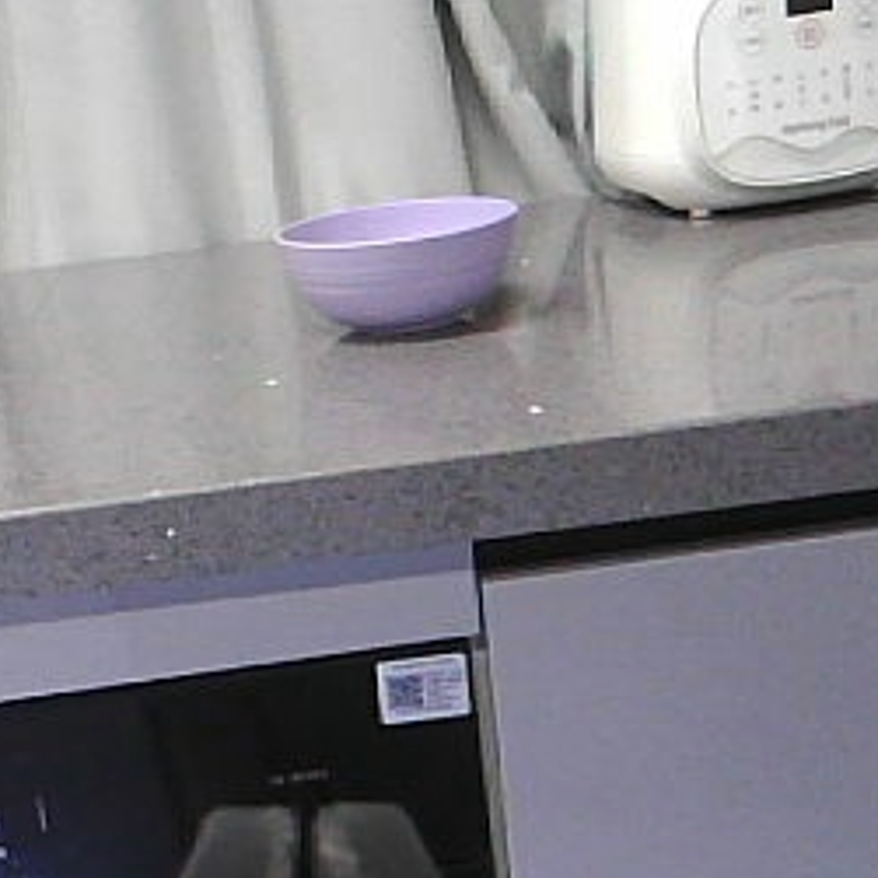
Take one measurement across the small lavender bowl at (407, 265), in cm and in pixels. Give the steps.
Actual size ≈ 11.3 cm
Endpoints: (291, 275), (503, 257)
Size in pixels = √((503 - 291)² + (275 - 257)²) = 213 px
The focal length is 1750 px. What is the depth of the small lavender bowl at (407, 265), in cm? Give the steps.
Depth = focal length × actual size / size in pixels = 1750 × 11.3 / 213 = 92.8 cm
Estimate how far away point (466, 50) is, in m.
1.318
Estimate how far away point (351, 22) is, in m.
1.305
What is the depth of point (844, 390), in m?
0.745
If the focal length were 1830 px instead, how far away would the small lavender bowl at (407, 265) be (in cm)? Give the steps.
Depth = focal length × actual size / size in pixels = 1830 × 11.3 / 213 = 97.1 cm
